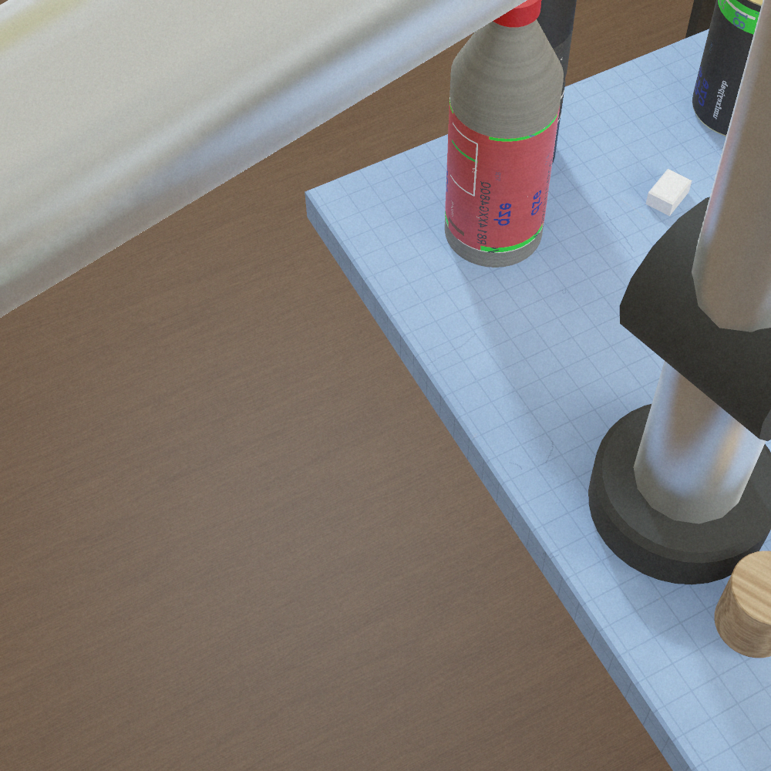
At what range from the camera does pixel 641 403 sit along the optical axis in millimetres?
794

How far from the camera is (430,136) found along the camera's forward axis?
2171 mm

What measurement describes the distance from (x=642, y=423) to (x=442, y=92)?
1.569m

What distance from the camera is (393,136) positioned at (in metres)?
2.171

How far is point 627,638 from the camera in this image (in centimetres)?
71.1

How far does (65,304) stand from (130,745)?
69.7 cm

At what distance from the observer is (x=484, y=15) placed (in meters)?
0.312

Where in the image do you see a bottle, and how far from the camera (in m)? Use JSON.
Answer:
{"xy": [501, 139], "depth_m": 0.755}

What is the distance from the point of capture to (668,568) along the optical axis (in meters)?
0.712

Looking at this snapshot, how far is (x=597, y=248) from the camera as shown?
2.822 feet

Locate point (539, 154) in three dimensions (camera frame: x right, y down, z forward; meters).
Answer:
(0.091, -0.136, 0.775)

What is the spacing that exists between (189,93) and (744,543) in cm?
50.2

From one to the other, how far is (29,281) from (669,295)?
1.159 feet

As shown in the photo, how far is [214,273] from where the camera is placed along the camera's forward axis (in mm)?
2017

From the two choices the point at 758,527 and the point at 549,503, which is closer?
the point at 758,527

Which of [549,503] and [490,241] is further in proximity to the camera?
[490,241]

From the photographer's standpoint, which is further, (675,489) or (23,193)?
(675,489)

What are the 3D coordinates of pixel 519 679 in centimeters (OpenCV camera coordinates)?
(16.8, 36.9, 165.2)
